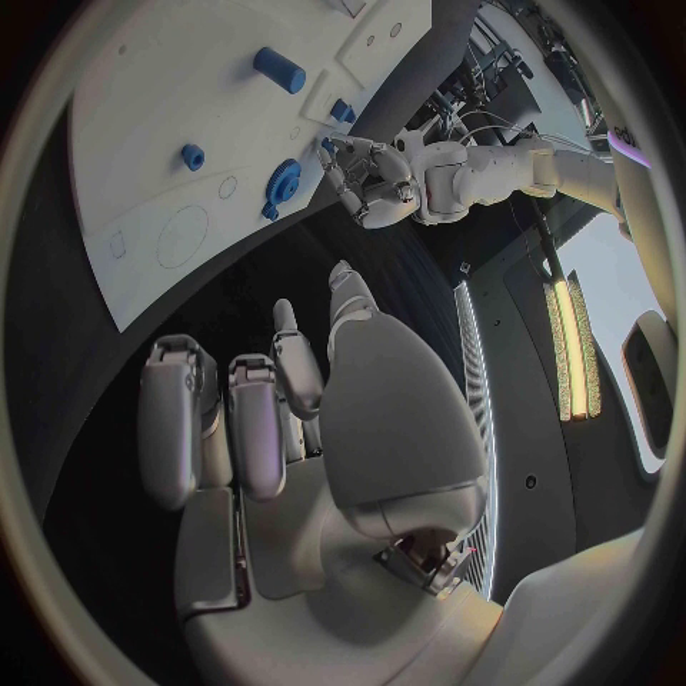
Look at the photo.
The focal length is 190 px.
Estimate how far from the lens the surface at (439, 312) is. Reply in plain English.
Relative to the camera, the surface at (439, 312) sits at a depth of 1.856 m.
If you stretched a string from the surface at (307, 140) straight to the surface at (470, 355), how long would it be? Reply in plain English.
The Euclidean distance from the surface at (307, 140) to the surface at (470, 355) measures 2.526 m.
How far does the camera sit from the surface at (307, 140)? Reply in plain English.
The distance from the camera to the surface at (307, 140) is 0.210 m.
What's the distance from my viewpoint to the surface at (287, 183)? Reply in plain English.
The scene depth at the surface at (287, 183) is 0.227 m.
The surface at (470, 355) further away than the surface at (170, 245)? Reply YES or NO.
YES.
